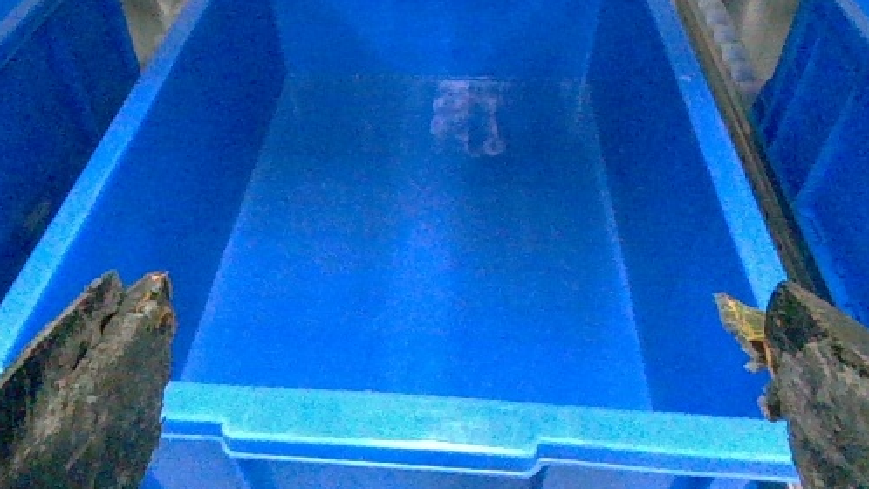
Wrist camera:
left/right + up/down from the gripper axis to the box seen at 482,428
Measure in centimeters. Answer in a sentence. The alignment correction needed for the box seen at 482,428 in the tool frame is 1.8 centimeters to the right and 15.1 centimeters down.
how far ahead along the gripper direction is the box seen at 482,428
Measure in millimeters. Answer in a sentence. Along the gripper's pointing direction, the box seen at 482,428 lies ahead of the fingertips by 94 millimeters.
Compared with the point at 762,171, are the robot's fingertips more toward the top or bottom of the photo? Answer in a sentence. The robot's fingertips are closer to the bottom edge than the point at 762,171.
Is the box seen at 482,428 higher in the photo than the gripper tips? No.
